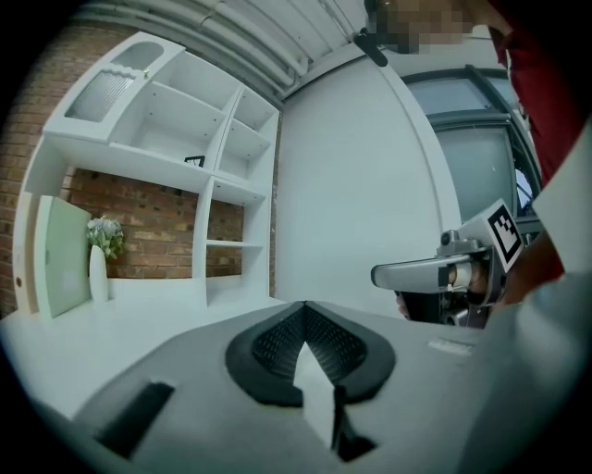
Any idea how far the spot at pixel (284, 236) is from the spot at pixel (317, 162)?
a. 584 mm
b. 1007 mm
a.
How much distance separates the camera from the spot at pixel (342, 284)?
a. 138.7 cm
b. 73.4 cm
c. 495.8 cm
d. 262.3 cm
b.
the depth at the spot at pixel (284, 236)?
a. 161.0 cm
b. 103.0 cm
b.
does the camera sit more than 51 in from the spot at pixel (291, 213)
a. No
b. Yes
a.
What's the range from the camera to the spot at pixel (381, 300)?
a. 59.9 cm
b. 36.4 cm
a.
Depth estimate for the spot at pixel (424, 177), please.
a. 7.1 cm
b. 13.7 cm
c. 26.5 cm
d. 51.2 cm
d.
